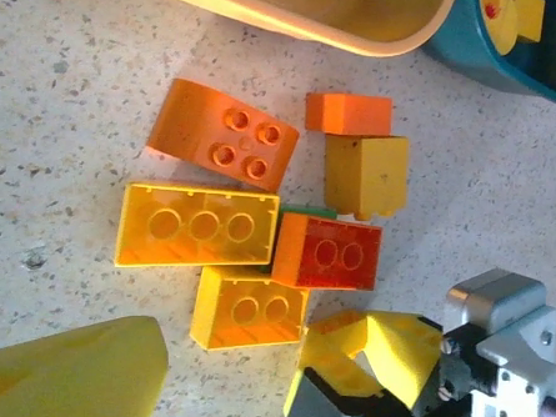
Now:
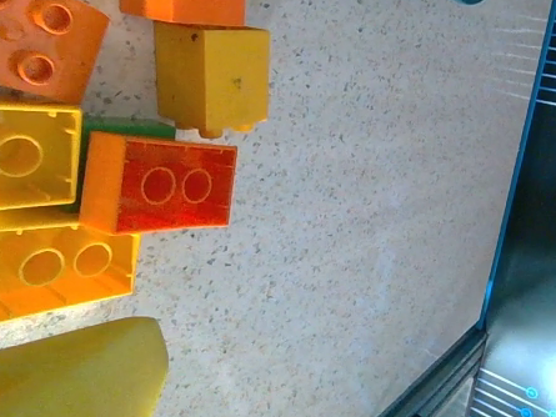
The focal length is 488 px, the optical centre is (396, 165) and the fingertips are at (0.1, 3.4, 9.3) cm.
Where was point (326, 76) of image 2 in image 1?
[452, 174]
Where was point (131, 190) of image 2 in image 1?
[308, 255]
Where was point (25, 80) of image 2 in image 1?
[250, 176]
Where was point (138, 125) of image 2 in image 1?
[311, 210]
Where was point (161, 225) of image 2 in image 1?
[326, 284]
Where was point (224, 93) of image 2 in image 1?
[374, 185]
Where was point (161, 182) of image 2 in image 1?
[327, 251]
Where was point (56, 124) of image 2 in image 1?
[263, 206]
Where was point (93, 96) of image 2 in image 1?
[283, 189]
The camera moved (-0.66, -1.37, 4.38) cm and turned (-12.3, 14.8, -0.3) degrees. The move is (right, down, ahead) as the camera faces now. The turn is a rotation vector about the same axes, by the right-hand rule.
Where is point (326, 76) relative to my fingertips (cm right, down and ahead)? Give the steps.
In image 1: (452, 174)
Lens distortion: small
Corrected for the turn = (452, 174) rotated by (12.3, -14.8, 0.3) degrees = (325, 67)
Parallax in y = 67 - 76 = -9 px, too small to triangulate
Depth by eye ≈ 28.5 cm
Right of the camera = (x - centre x) * depth / focal length = (326 - 396) * 28.5 / 488 = -4.1 cm
Down from the camera = (y - centre y) * depth / focal length = (76 - 165) * 28.5 / 488 = -5.2 cm
Offset = (right, down, depth) - fingertips = (-4.1, -5.2, 28.5) - (0.1, 3.4, 9.3) = (-4.2, -8.6, 19.2) cm
Would the fingertips close on that exact spot? no
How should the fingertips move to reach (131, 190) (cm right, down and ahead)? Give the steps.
In image 1: (308, 255)
Lens distortion: small, but the point shifts too little to triangulate reliably
Depth by eye ≈ 15.8 cm
Right of the camera = (x - centre x) * depth / focal length = (131 - 396) * 15.8 / 488 = -8.6 cm
Down from the camera = (y - centre y) * depth / focal length = (190 - 165) * 15.8 / 488 = 0.8 cm
Offset = (right, down, depth) - fingertips = (-8.6, 0.8, 15.8) - (0.1, 3.4, 9.3) = (-8.7, -2.6, 6.5) cm
Would the fingertips close on that exact spot? no
